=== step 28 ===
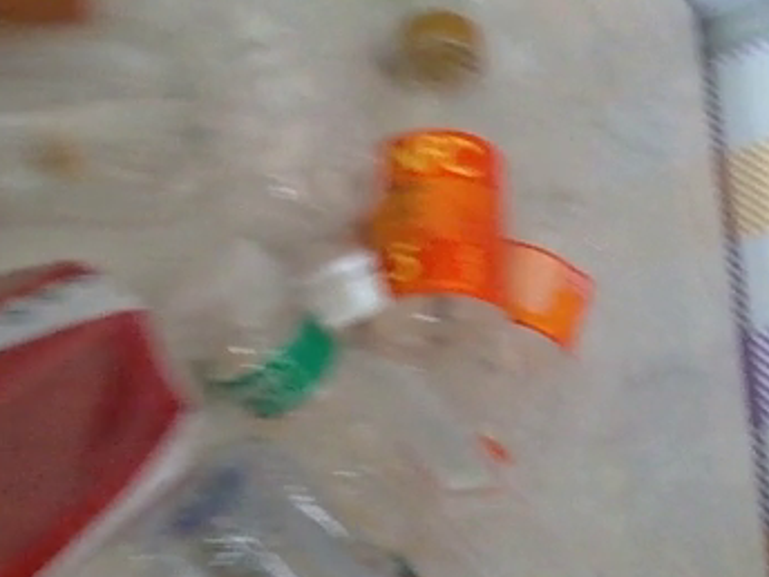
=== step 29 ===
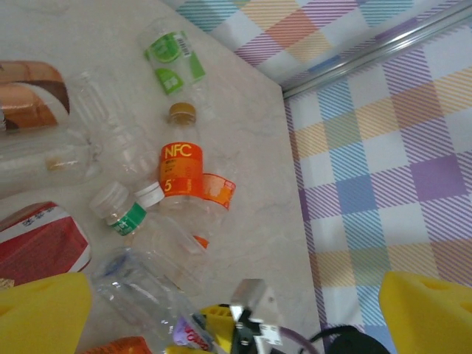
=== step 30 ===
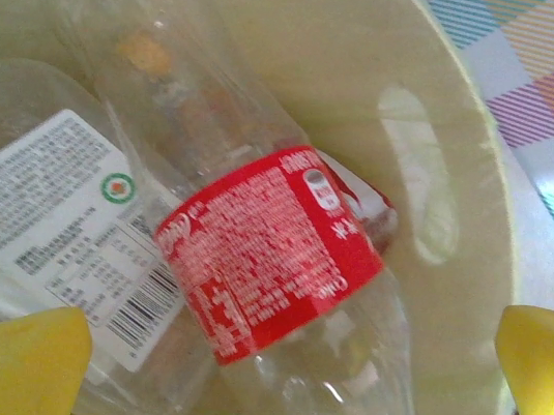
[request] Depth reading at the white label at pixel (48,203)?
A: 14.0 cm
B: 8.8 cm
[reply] A
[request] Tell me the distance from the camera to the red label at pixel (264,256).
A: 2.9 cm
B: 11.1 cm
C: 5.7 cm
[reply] B
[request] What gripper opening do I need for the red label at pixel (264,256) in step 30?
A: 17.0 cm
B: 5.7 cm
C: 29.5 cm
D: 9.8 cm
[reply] B
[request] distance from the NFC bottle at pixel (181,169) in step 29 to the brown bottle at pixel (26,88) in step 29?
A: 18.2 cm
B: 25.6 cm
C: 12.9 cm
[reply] A
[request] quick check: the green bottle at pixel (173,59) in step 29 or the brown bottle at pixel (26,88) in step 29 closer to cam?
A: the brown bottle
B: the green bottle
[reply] A
